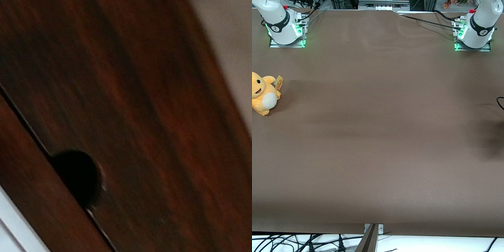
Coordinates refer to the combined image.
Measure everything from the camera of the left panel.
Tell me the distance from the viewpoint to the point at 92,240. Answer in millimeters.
Looks like 235 millimeters.
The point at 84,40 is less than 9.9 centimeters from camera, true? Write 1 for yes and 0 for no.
0
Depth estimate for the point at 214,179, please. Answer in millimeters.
279 millimeters from the camera.
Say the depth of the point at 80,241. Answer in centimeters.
Somewhere near 23.0 centimeters.
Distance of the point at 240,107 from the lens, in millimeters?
Around 273 millimeters.
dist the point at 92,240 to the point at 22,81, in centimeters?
Close to 10.3 centimeters.
